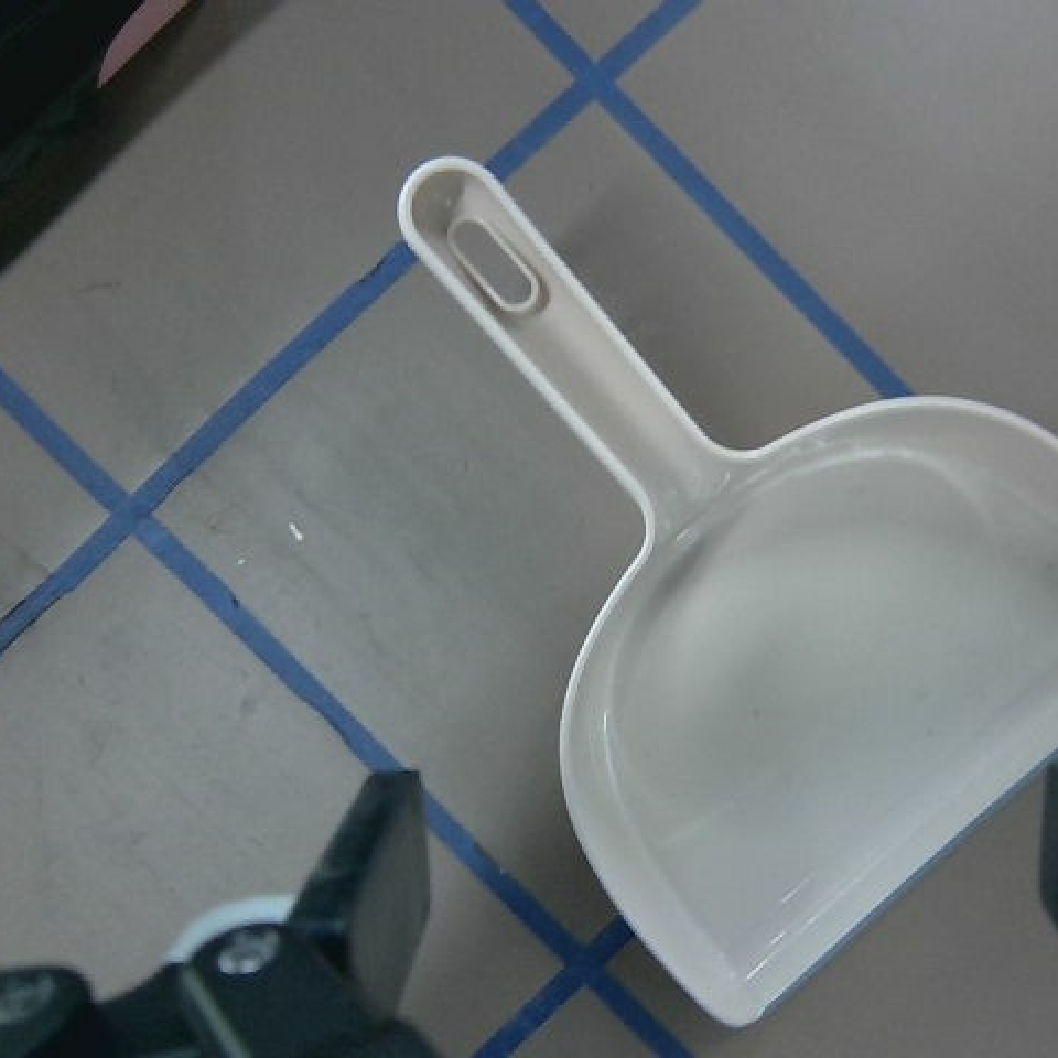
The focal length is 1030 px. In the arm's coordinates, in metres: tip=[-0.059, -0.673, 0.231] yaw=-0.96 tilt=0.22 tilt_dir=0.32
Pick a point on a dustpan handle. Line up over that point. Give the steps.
Dustpan handle: pixel (629, 441)
Going straight down, the gripper lands at: (665, 634)
Gap right in the picture ≈ -0.013 m
Gap up in the picture ≈ 0.069 m
Picture right, in the arm's axes = (cos(yaw), sin(yaw)) = (cos(-0.96), sin(-0.96)) = (0.574, -0.819)
Picture up, in the arm's axes = (-sin(yaw), cos(yaw)) = (0.819, 0.574)
Move = gap right × picture right + gap up × picture up = -0.013 × (0.574, -0.819) + 0.069 × (0.819, 0.574) = (0.049, 0.050) m
New position = tip + move = (-0.059, -0.673) + (0.049, 0.050) = (-0.010, -0.623) m
Distance to move = √(0.049² + 0.050²) = 0.070 m
Lined up already (within 0.02 m)? 0.070 ≥ 0.02, so no
